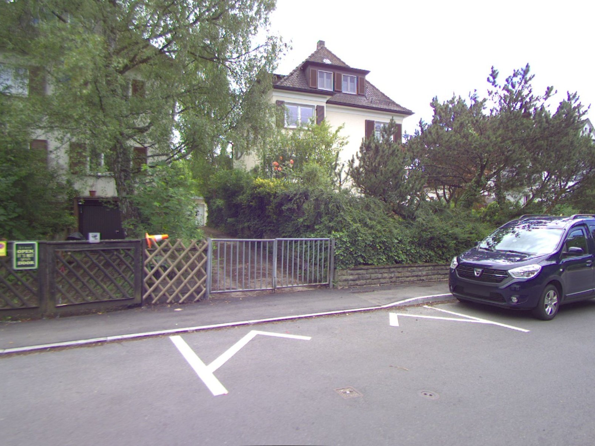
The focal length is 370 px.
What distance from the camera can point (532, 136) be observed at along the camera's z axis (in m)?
11.1

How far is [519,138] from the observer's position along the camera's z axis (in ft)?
38.7

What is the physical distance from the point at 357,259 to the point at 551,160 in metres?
9.46

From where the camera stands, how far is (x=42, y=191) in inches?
467

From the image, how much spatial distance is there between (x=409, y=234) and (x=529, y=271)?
336 centimetres

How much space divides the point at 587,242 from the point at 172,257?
800cm

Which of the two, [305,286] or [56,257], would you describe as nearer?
[56,257]

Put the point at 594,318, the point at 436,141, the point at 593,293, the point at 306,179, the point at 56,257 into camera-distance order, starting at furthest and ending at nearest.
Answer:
the point at 306,179 → the point at 436,141 → the point at 593,293 → the point at 594,318 → the point at 56,257

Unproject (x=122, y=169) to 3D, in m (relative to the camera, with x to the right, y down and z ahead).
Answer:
(-4.78, -1.41, 9.87)

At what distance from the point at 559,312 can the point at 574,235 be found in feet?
4.62

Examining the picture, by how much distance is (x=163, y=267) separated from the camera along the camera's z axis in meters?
6.56

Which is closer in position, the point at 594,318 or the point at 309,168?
the point at 594,318

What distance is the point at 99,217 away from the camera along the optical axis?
15661 mm

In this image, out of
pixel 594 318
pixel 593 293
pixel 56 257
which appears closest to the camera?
pixel 56 257

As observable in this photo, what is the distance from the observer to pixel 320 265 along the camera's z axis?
27.5 feet

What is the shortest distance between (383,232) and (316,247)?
179 cm

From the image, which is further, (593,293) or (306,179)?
(306,179)

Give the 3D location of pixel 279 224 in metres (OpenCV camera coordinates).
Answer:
(-0.58, 0.05, 11.33)

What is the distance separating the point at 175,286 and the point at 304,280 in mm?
3300

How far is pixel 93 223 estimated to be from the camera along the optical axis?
51.2 ft

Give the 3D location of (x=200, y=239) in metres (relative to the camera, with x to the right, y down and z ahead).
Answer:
(-1.80, 0.30, 6.71)

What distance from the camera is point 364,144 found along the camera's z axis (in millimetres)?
10142

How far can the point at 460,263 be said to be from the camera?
23.5 feet
